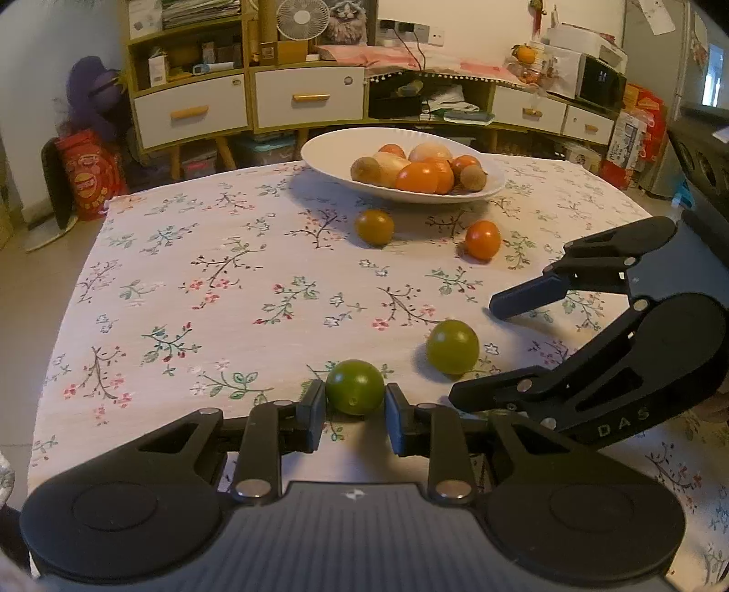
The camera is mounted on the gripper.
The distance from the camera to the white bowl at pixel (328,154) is 33.7 cm.
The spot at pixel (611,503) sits 4.3 cm from the camera.
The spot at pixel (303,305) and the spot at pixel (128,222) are 23.4 cm apart.
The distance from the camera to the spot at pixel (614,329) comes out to 10.8 cm.
